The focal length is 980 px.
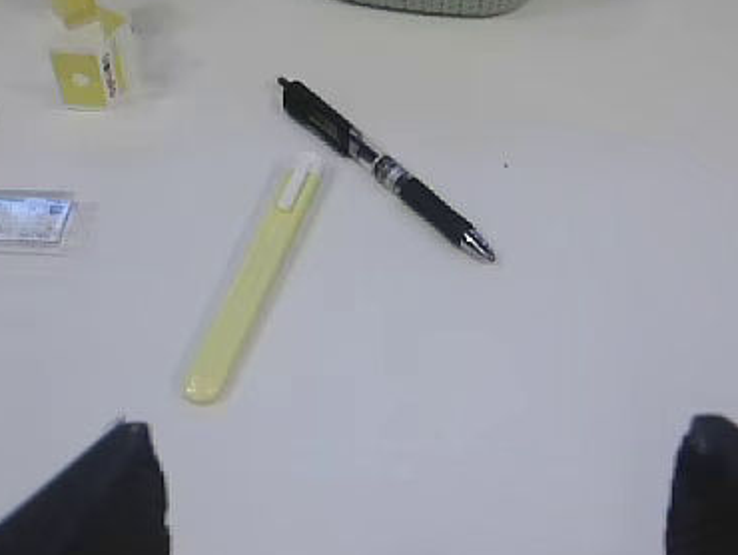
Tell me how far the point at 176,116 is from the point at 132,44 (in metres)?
0.039

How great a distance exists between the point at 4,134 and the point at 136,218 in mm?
84

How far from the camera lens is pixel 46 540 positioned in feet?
0.298

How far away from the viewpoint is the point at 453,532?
1.150 feet

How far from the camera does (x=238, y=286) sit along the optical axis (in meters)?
0.406

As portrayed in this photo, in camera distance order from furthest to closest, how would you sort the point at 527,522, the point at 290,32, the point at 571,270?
the point at 290,32, the point at 571,270, the point at 527,522

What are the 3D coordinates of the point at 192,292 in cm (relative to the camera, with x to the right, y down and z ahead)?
(-7.3, 0.6, 41.2)

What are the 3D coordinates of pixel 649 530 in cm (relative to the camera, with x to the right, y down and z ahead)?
(10.0, 9.0, 35.0)

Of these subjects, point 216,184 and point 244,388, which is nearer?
point 244,388

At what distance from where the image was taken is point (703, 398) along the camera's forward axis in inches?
15.02

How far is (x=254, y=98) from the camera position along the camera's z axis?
482 millimetres

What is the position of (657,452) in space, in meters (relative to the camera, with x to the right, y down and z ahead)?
(0.109, 0.066, 0.368)

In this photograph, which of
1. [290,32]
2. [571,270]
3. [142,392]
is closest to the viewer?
[142,392]

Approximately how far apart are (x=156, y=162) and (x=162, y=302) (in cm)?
7.9

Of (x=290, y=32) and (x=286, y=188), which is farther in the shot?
(x=290, y=32)

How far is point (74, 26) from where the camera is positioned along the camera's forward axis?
51.3 cm

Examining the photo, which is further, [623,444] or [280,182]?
[280,182]

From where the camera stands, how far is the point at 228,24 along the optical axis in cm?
51.5

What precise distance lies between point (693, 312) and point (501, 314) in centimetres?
8.1

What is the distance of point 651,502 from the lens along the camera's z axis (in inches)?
14.02

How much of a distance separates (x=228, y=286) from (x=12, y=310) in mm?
85

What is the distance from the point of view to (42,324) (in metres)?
0.403
